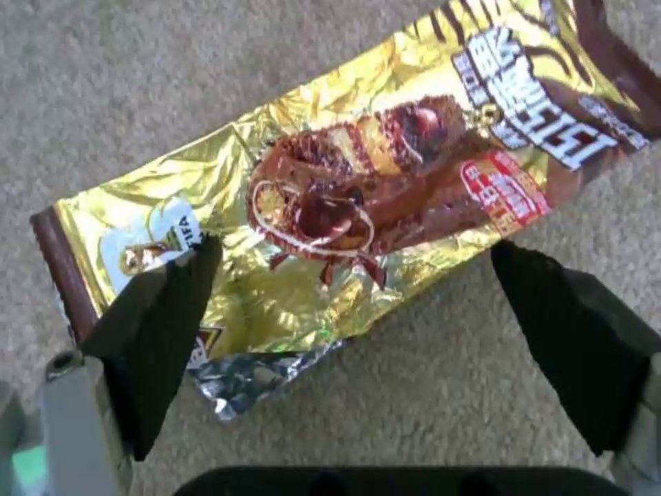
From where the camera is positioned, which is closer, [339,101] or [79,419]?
[79,419]

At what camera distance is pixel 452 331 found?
0.13 metres

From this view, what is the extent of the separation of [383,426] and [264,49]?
11.9 centimetres

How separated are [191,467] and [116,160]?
0.09 meters

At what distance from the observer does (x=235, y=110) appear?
132mm

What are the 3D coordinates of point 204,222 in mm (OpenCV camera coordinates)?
(-46, -7, 121)

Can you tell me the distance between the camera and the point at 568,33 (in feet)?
0.47

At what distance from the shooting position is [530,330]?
0.10 metres

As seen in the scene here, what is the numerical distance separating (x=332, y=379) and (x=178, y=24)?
0.12m

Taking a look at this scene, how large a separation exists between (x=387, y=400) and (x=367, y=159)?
0.07m

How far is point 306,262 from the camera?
0.12 m

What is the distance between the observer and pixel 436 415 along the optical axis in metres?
0.12

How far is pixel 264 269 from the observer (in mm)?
118

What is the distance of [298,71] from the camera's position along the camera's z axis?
0.14 meters

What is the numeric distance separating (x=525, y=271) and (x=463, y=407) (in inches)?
1.72

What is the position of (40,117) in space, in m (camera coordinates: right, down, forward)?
(-0.111, -0.037, 0.127)

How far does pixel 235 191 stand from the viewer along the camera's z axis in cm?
12.4

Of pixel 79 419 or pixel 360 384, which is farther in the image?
pixel 360 384

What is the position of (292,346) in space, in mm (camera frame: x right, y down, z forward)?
(-13, 25, 115)

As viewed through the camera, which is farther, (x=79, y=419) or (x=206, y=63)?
(x=206, y=63)

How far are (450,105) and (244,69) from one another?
0.09 metres
